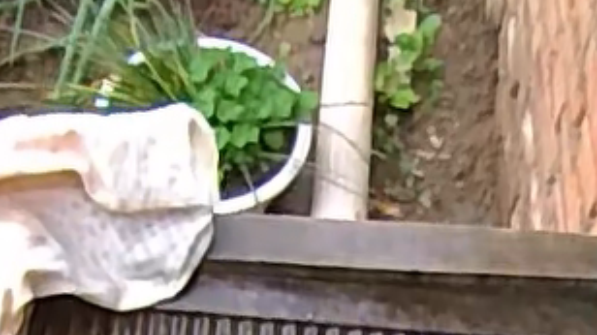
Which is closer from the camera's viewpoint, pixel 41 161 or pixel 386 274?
pixel 41 161

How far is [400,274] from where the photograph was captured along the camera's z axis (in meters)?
0.757

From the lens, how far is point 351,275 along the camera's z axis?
0.761 metres

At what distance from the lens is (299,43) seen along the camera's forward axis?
1791 millimetres

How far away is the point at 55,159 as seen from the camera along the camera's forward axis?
0.686 metres

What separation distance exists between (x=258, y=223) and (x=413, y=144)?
0.973m

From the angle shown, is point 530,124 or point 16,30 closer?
point 530,124

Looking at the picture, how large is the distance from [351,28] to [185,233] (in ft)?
3.364

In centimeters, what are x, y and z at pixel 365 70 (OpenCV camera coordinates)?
(10.0, -14.6, 166.9)

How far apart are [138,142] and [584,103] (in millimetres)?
622

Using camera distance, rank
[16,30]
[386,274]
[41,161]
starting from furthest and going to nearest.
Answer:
[16,30] > [386,274] > [41,161]

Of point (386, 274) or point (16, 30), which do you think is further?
point (16, 30)

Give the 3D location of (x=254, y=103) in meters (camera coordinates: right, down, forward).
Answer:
(-0.054, -0.079, 1.363)

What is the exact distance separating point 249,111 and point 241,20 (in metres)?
0.527

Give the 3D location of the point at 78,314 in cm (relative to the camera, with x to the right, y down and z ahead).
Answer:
(-14.6, 9.7, 72.5)

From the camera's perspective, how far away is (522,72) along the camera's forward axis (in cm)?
150.9

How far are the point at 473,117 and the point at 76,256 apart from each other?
1.115m

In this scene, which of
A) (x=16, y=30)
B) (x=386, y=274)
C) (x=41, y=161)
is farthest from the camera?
(x=16, y=30)

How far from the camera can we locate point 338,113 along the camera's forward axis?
145.2 centimetres

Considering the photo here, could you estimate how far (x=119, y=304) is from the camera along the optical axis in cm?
72.7

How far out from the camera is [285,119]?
1370 mm

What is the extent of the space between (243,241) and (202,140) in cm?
7.5

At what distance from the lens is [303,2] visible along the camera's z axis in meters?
1.821
